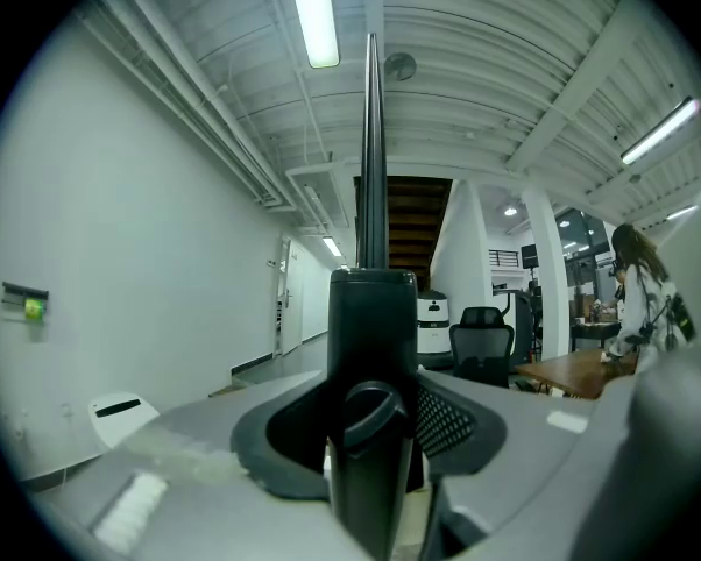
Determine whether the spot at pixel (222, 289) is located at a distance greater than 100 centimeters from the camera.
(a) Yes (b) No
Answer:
a
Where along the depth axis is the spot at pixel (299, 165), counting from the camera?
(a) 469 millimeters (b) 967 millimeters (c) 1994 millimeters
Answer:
c
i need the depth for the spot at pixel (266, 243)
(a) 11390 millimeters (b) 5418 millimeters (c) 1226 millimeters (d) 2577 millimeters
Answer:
d
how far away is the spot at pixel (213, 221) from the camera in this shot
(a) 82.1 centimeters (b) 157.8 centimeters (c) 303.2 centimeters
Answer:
b
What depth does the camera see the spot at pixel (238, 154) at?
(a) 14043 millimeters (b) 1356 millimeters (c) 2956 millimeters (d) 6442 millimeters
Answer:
b
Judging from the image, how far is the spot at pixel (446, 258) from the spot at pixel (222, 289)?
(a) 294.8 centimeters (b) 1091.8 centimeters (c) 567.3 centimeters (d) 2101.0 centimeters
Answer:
a
